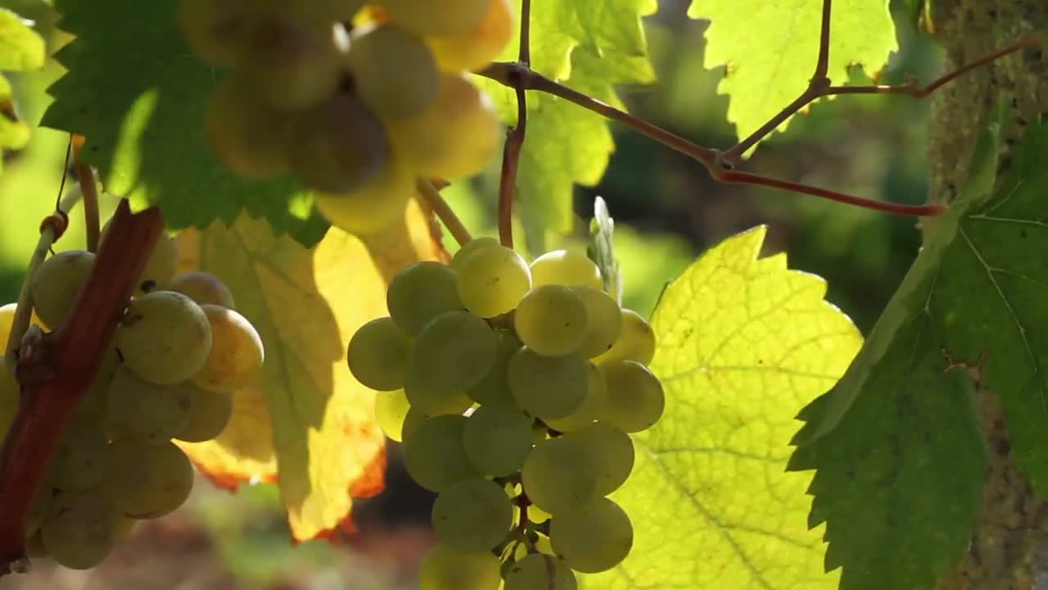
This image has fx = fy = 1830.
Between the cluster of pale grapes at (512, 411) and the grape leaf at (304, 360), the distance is 12 cm.
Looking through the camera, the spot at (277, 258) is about 48 cm away.
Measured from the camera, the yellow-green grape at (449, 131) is 28 cm away.
